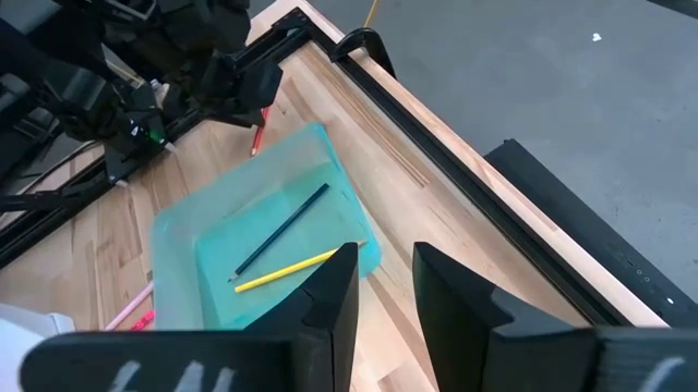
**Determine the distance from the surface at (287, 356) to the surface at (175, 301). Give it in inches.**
17.6 in

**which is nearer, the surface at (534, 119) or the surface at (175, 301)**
the surface at (175, 301)

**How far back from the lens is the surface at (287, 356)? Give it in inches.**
1.4 in

